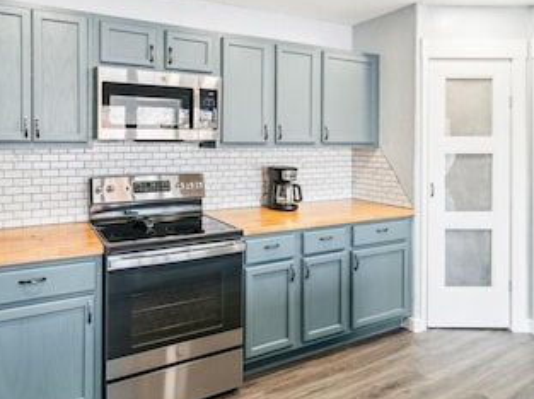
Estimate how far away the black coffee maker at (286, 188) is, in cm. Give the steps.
Edge pixels: (284, 165), (284, 211)
Physical size ≈ 35.3 cm
Size in the image = 211 − 165 = 46 px
Focal length ≈ 430 px
Depth = focal length × physical size ÷ size in the image = 430 × 35.3 ÷ 46 = 330.0 cm
